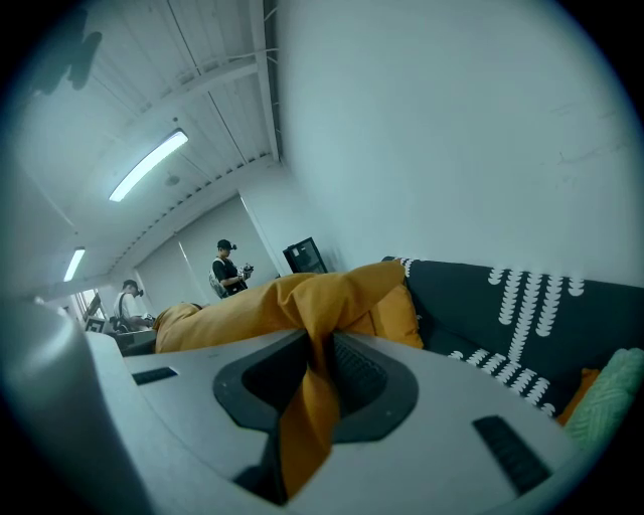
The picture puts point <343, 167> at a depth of 1.03 m.
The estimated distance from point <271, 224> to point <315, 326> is 2.82 m.
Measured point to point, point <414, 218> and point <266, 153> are 2.95 m apart.
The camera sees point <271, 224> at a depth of 2.69 m.
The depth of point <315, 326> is 0.10 m.
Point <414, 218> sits 0.66 m from the camera.
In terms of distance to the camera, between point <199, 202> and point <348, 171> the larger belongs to point <199, 202>.
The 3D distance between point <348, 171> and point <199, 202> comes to 2.95 m.
